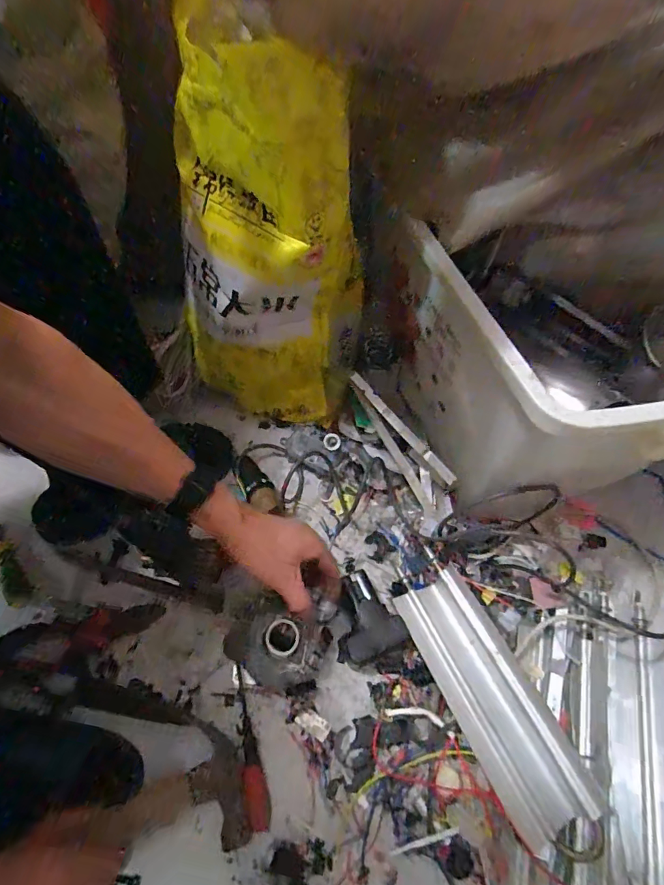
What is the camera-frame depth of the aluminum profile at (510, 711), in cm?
49.0
